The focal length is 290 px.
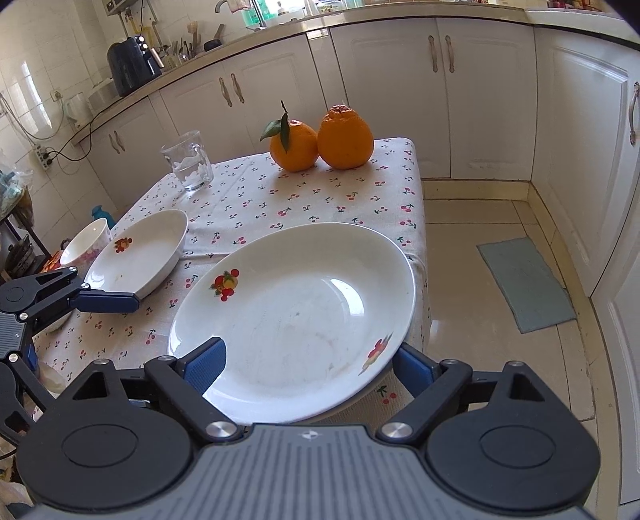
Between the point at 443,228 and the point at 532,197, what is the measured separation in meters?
0.456

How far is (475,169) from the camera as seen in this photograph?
103.6cm

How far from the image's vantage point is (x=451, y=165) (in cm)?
105.9

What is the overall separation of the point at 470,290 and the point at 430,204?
18.70 inches

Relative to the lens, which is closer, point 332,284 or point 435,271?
point 332,284

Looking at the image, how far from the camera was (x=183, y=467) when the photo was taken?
0.143 feet

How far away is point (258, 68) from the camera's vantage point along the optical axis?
37.36 inches

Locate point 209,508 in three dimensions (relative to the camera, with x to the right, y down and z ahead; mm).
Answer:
(-16, 38, 35)

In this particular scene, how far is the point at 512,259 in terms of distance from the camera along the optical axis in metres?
0.862

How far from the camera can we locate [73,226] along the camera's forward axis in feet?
4.655

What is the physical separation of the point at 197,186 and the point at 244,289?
35.9 cm

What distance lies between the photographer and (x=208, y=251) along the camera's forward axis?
13.65 inches

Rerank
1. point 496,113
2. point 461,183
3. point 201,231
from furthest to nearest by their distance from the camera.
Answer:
point 461,183, point 496,113, point 201,231

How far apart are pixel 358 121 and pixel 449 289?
67.6cm

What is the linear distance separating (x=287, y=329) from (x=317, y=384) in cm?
4.9

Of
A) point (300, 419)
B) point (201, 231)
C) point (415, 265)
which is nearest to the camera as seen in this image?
point (300, 419)

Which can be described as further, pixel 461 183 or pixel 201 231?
pixel 461 183

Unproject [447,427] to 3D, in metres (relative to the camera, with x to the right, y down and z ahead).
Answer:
(0.030, 0.033, 0.054)

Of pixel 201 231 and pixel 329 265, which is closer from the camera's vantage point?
pixel 329 265

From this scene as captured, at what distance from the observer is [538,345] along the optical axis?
25.05 inches

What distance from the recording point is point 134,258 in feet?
1.266

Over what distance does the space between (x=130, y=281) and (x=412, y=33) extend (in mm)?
1080

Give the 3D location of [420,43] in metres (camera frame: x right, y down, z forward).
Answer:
(0.377, -0.794, 0.739)
